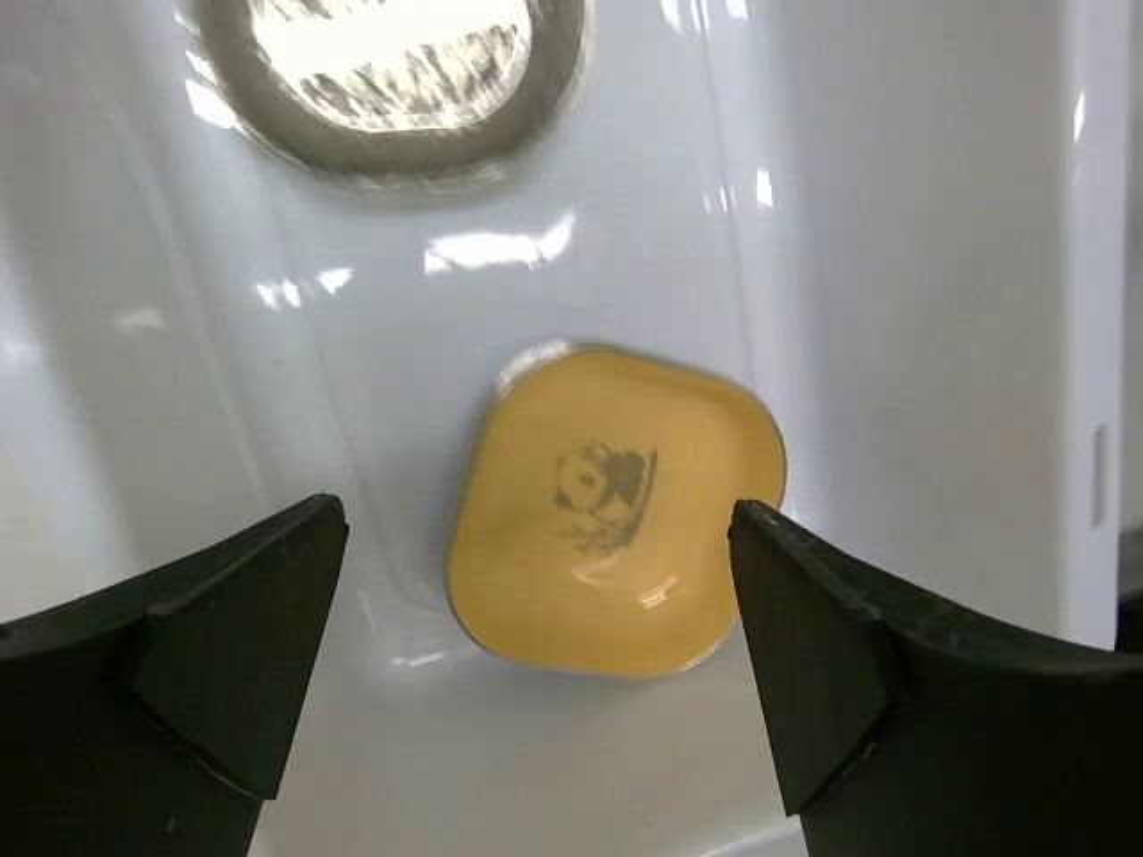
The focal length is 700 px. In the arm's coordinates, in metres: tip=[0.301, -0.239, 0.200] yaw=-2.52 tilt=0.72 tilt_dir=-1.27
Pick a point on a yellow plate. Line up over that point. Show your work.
Yellow plate: pixel (617, 456)
Spot straight below the gripper: (444, 389)
Gap right in the image ≈ 0.079 m
Gap up in the image ≈ -0.033 m
Image right, in the arm's axes = (cos(yaw), sin(yaw)) = (cos(-2.52), sin(-2.52)) = (-0.813, -0.582)
Image up, in the arm's axes = (-sin(yaw), cos(yaw)) = (0.582, -0.813)
Move = gap right × image right + gap up × image up = 0.079 × (-0.813, -0.582) + (-0.033) × (0.582, -0.813) = (-0.083, -0.019) m
Target = tip + move = (0.301, -0.239) + (-0.083, -0.019) = (0.218, -0.258) m
Length of the move = √((-0.083)² + (-0.019)²) = 0.085 m
Lined up already (within 0.02 m)? 0.085 ≥ 0.02, so no
